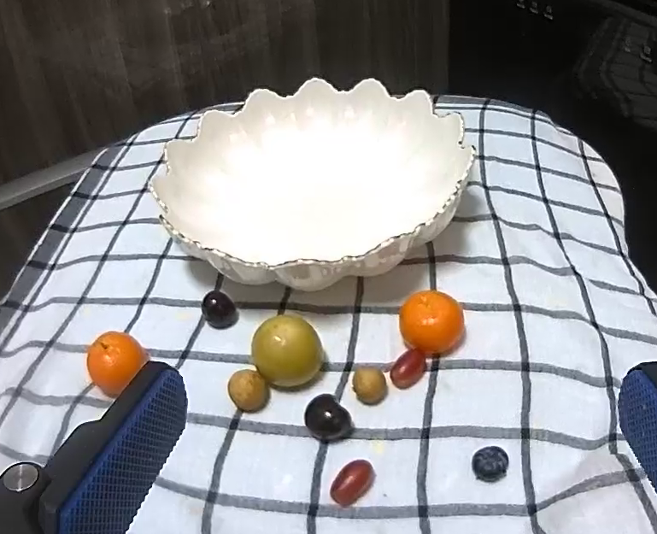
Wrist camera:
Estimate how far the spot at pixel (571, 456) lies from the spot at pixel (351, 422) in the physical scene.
About 13.6 centimetres
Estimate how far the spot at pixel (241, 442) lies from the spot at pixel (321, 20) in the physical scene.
About 64.2 centimetres
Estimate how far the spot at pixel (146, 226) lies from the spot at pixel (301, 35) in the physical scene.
About 41.9 centimetres
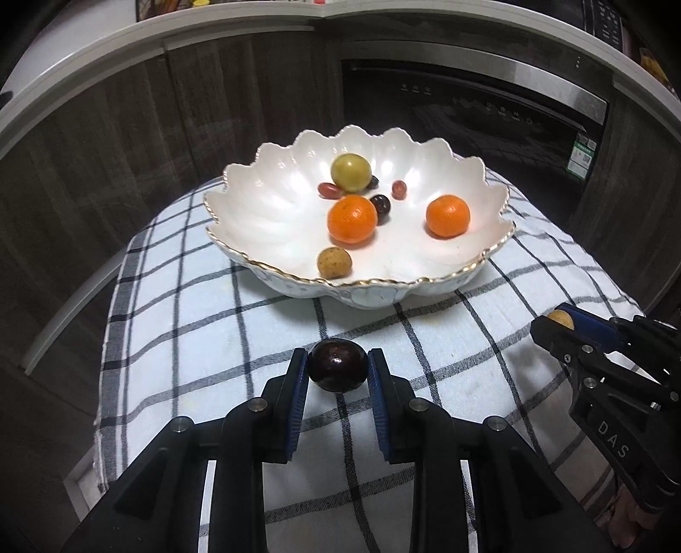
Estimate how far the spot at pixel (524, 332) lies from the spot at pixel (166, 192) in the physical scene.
About 56.7 centimetres
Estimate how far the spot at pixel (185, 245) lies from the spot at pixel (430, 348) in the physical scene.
About 27.7 centimetres
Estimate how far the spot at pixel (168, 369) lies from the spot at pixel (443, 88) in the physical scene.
About 61.5 centimetres
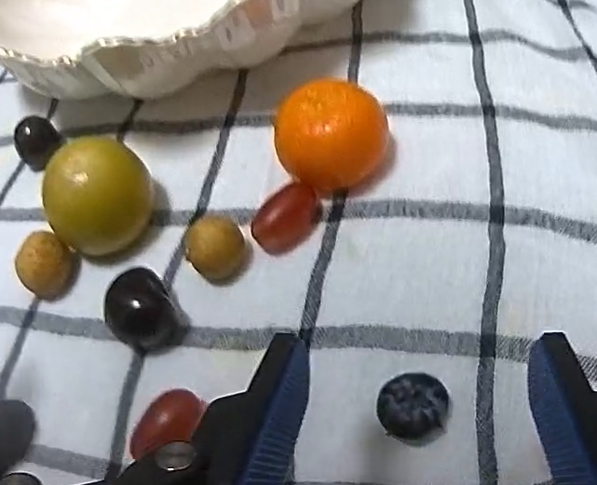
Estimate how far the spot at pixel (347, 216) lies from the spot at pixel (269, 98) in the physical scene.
About 8.4 centimetres
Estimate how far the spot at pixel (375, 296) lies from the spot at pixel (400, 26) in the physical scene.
About 15.3 centimetres
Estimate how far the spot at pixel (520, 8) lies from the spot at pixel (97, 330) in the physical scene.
About 25.2 centimetres
